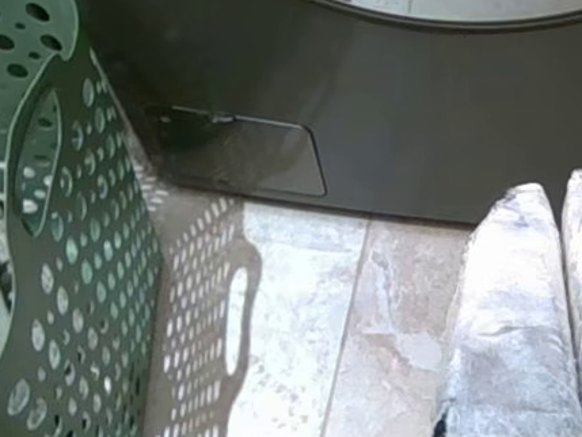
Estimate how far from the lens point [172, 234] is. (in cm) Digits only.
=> 93.7
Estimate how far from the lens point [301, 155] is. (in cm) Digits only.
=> 83.1
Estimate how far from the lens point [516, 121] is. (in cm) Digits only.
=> 71.0
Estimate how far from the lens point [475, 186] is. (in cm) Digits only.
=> 80.0
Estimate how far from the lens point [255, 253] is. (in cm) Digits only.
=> 90.6
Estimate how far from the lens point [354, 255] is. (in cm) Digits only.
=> 88.5
